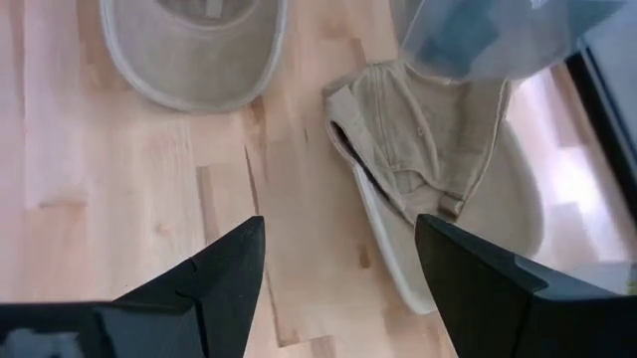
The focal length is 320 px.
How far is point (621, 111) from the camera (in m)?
0.335
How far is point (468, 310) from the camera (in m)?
0.077
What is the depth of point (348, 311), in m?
0.267
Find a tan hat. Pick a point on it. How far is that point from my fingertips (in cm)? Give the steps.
Where the fingertips would meet: pixel (348, 234), depth ≈ 10.9 cm
Tan hat: pixel (195, 48), depth ≈ 29.6 cm
Ahead = object depth - fingertip depth = 29.6 - 10.9 = 18.7 cm
Right of the fingertips ≈ -12.3 cm
Down from the fingertips ≈ -14.0 cm
Straight-line distance = sqrt(ahead^2 + right^2 + down^2) = sqrt(18.7^2 + (-12.3)^2 + (-14.0)^2) = 26.4 cm
